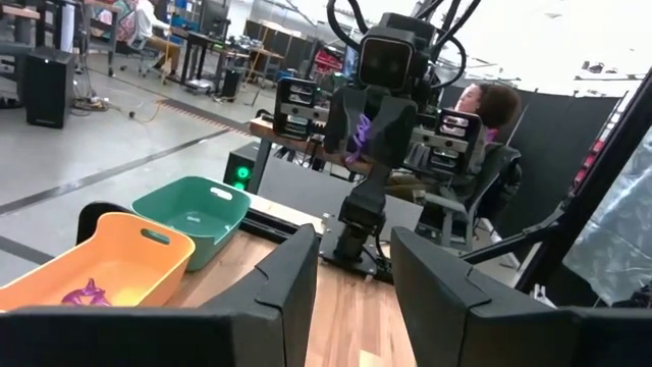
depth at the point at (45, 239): 161 cm
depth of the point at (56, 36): 344 cm
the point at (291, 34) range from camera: 518 cm
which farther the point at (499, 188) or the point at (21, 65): the point at (21, 65)
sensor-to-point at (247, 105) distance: 586 cm
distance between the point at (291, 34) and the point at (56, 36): 299 cm
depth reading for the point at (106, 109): 360 cm
